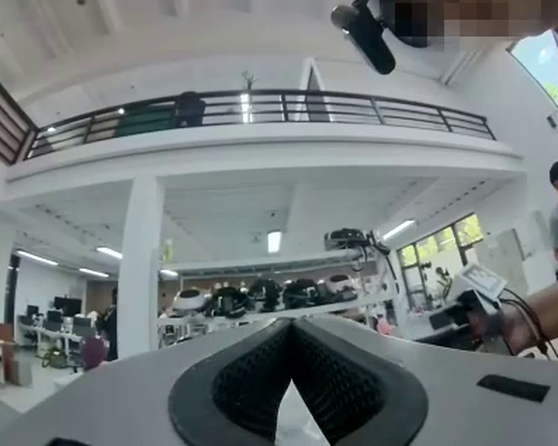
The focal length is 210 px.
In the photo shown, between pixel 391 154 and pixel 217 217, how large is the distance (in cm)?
279.0

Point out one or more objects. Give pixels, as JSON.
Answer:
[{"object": "hall", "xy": [290, 327]}]

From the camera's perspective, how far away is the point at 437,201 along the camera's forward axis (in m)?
4.16

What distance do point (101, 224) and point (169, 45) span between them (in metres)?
3.42

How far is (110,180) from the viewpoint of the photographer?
5.882ft

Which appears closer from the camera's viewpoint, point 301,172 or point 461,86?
point 301,172

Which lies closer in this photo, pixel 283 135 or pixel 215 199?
pixel 283 135

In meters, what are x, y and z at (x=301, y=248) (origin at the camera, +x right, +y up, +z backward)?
(0.578, -0.655, -5.420)

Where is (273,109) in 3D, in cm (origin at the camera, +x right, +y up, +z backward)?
(-7.9, 149.5, -257.3)

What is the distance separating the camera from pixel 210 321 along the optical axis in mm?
1504

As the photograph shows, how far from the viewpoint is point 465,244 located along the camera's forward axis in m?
4.39

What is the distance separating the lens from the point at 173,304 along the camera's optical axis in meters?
1.65

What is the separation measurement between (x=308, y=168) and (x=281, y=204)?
1408 millimetres

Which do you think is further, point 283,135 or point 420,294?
point 420,294

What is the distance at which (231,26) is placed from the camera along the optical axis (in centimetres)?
316.7

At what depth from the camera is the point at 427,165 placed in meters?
2.17

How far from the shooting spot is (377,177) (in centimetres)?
229.8

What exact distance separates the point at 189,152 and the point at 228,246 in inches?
133.82
